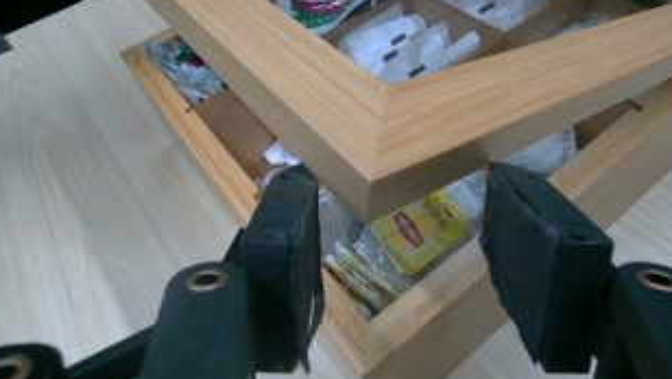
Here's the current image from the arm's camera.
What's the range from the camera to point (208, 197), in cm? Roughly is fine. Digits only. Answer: 29
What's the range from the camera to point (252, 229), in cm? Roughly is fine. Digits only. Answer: 7
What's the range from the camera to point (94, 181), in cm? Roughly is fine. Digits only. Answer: 32
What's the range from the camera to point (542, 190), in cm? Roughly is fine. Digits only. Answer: 8
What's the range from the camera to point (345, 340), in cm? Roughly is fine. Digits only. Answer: 15
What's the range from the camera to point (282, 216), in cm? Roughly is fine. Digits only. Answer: 8
